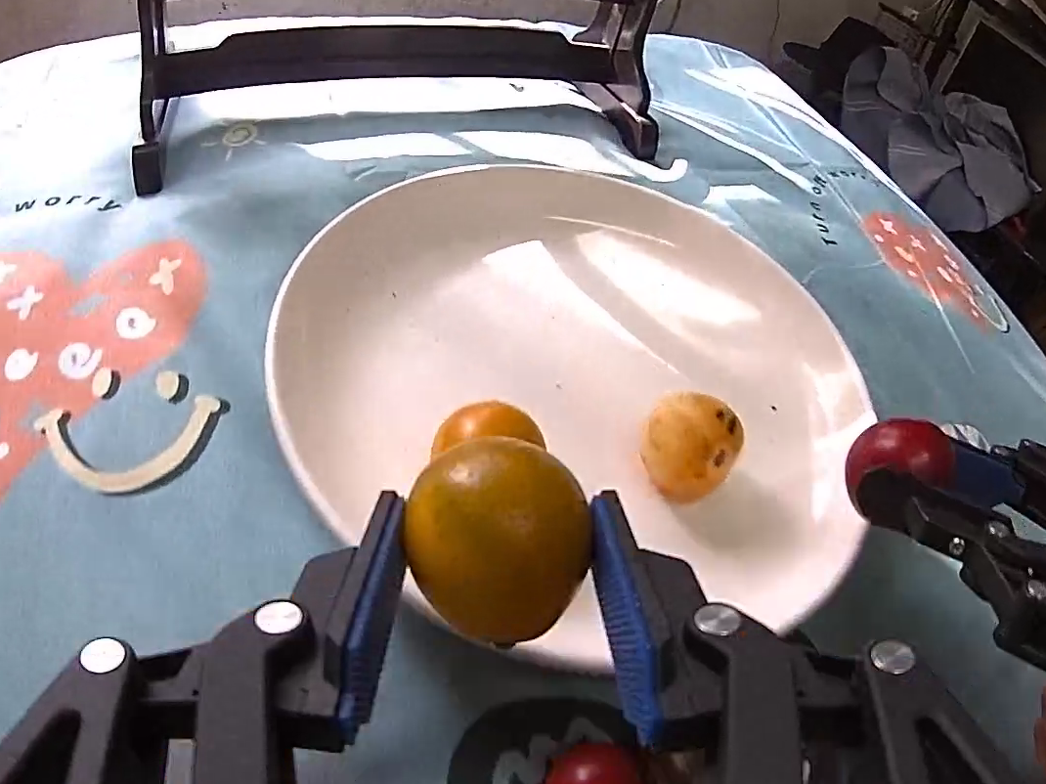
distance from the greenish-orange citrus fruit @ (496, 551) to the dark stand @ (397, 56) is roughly 14.4 inches
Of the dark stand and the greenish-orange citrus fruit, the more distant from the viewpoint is the dark stand.
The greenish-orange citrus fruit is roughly 1.5 inches across.
